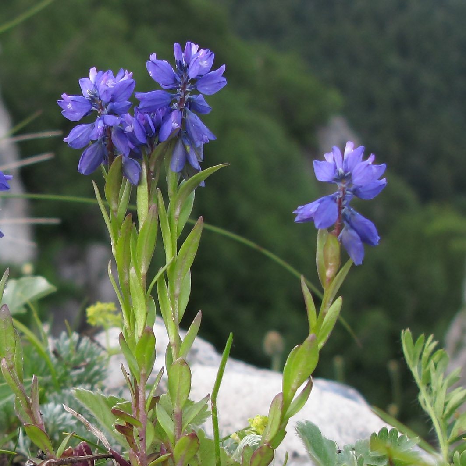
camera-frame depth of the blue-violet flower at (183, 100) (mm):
165
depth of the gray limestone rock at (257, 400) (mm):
252
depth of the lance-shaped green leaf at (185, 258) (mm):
167
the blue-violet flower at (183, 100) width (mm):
17
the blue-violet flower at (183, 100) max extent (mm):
25
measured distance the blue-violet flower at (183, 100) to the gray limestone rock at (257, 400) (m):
0.11
